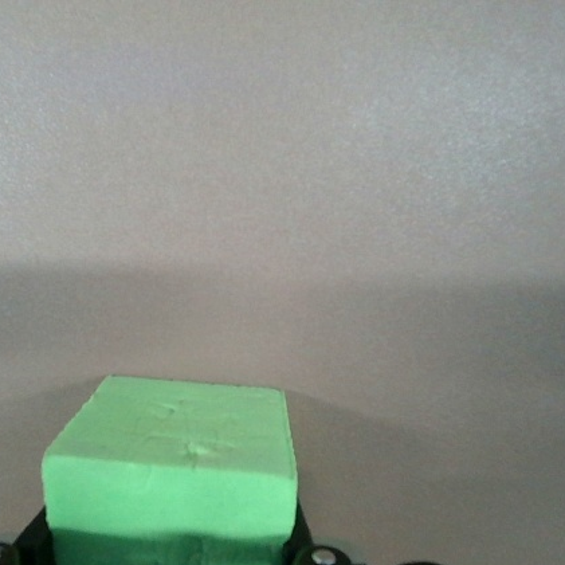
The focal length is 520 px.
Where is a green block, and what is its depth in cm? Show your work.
Position in the image: (171, 477)
Edges: (47, 510), (294, 510)
Span in pixels = 294 - 47 = 247 px
True span ≈ 5.7 cm
Distance from the camera = focal length · true span / span in pixels = 520 · 5.7 / 247 = 12.0 cm
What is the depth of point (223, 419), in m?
0.144
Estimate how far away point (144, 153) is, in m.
0.160
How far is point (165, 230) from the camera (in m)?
0.164
